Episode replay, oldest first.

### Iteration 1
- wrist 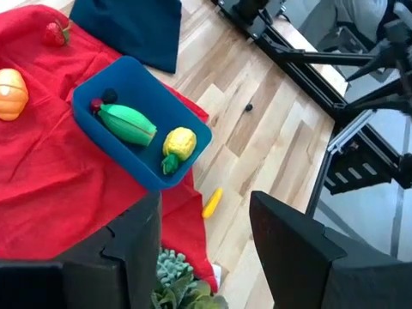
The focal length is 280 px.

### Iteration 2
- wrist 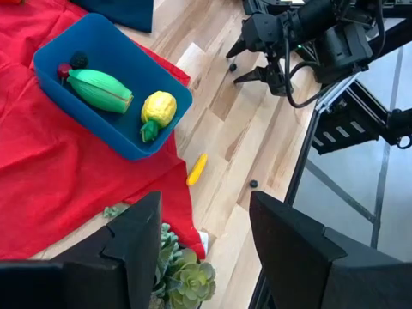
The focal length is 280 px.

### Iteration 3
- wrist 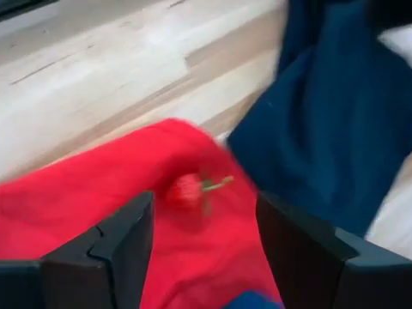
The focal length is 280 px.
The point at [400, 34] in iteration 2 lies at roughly 59 cm from the camera.
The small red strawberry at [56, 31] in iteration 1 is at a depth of 41 cm.
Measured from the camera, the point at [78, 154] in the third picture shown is 20 cm away.
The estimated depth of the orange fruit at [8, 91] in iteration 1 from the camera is 34 cm.
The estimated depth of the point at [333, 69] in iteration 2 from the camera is 44 cm.
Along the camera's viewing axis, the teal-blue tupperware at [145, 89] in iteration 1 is 45 cm out.
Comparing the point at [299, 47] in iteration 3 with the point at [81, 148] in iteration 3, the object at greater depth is the point at [299, 47] in iteration 3.
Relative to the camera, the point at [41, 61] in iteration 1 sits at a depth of 41 cm.
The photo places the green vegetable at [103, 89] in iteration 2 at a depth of 37 cm.
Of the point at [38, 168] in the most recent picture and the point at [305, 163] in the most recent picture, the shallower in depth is the point at [38, 168] in the most recent picture.
